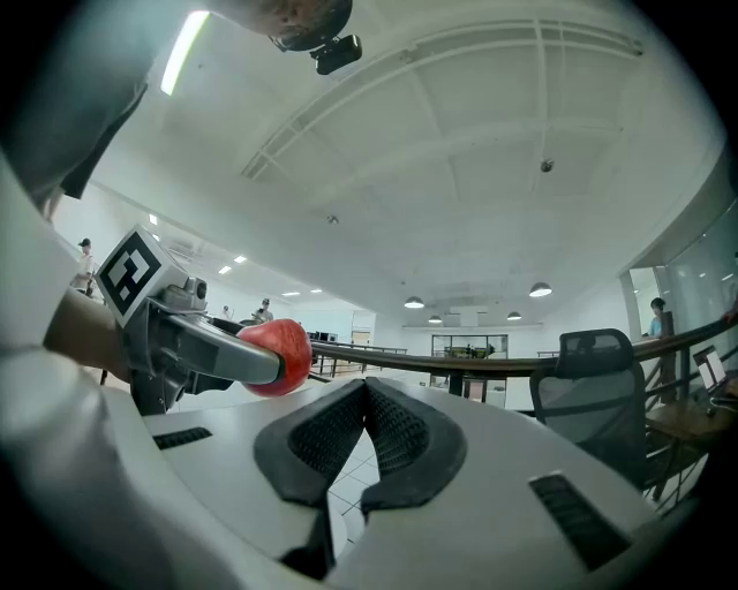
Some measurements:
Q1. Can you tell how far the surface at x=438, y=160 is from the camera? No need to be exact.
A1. approximately 209 centimetres

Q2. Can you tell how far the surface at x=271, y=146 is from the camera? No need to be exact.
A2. approximately 179 centimetres

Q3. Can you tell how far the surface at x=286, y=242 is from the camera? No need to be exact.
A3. approximately 316 centimetres

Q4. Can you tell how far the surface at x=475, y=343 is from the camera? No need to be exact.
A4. approximately 529 centimetres

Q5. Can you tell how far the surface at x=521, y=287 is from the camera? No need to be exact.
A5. approximately 455 centimetres

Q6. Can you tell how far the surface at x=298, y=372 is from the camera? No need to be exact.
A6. approximately 14 centimetres

